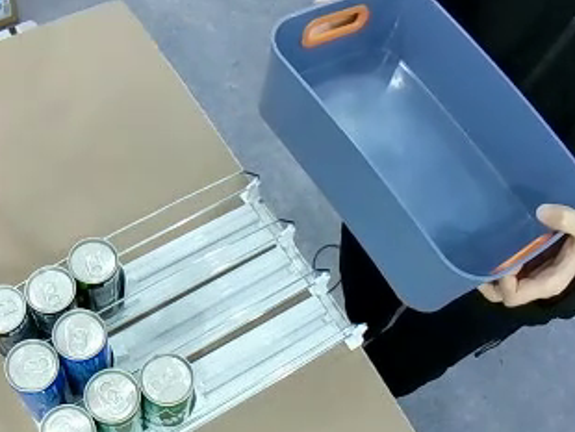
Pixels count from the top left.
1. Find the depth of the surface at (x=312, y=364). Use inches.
Around 30.1in.
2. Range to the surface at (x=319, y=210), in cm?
It's roughly 195.7cm from the lens.
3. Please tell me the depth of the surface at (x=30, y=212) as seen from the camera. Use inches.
31.6in.
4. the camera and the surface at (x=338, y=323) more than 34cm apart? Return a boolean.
True
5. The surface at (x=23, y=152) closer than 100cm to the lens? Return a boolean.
True
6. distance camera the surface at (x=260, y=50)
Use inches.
Estimated at 87.0in.
